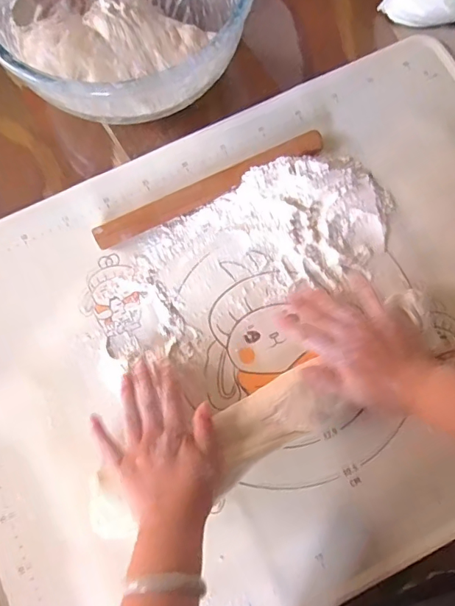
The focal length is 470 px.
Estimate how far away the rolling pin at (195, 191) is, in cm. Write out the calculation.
Edge pixels: (96, 241), (322, 139)
Physical size: about 27.4 cm
Size in the image = sqrt((322 - 96)^2 + (241 - 139)^2) = 248 px
Depth = focal length * physical size / size in the image = 470 * 27.4 / 248 = 51.9 cm
